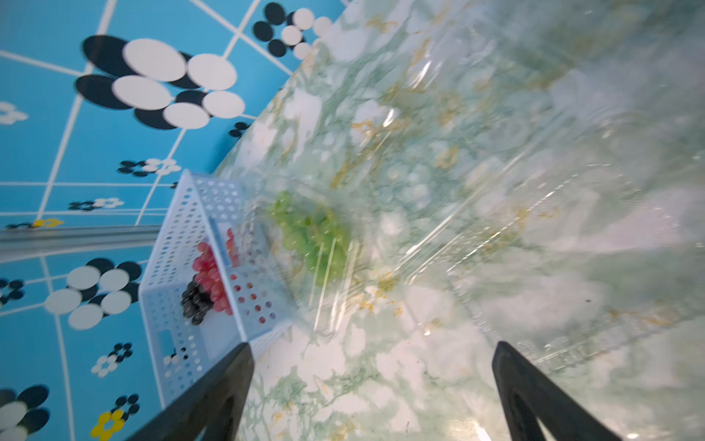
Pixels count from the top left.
What's the distance between the point at [315, 392] and the point at [195, 305]? Answer in mm. No need to be exact. Tell me briefly.
My estimate is 292 mm.
Compute the depth of the point at [195, 305] in camera coordinates. Answer in mm. No need to be exact. Tell me briefly.
Approximately 453 mm.
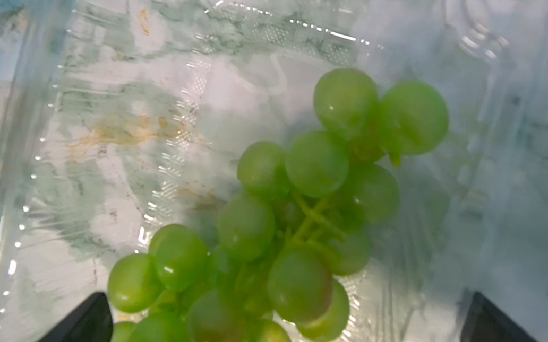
What's the distance between the point at [284, 182] and the point at [387, 241]? Answer in mm. No need to be exact. Tell me briefly.
My estimate is 46 mm.
Compute the depth of the point at [387, 241] in camera coordinates. Answer in mm. No need to be exact. Tell me briefly.
Approximately 130 mm.
